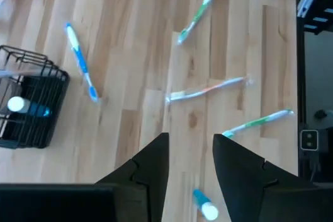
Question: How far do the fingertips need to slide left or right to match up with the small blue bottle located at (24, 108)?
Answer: Measured left/right from the fingertips, the small blue bottle located at (24, 108) sits 242 mm left.

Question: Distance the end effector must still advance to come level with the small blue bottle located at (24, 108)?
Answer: Ignoring sideways offset, the small blue bottle located at (24, 108) is ahead of the fingertips along the gripper's axis by 198 mm.

